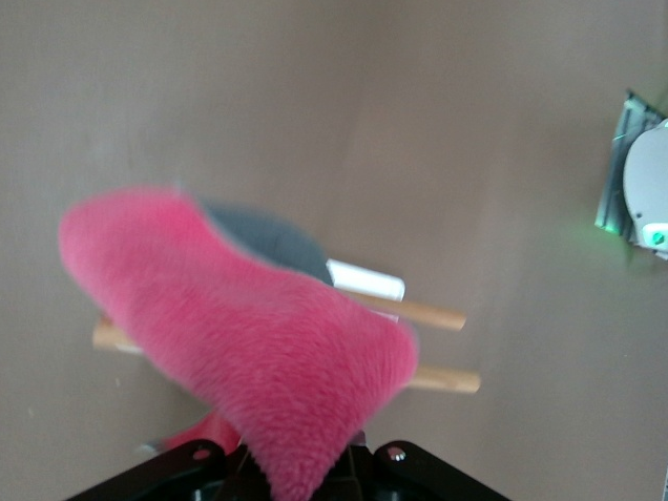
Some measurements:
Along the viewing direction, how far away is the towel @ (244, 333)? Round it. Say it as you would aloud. fourteen centimetres
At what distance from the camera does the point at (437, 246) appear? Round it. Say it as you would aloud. forty-two centimetres
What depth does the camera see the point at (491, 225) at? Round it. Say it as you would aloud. forty-five centimetres
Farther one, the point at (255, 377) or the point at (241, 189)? the point at (241, 189)
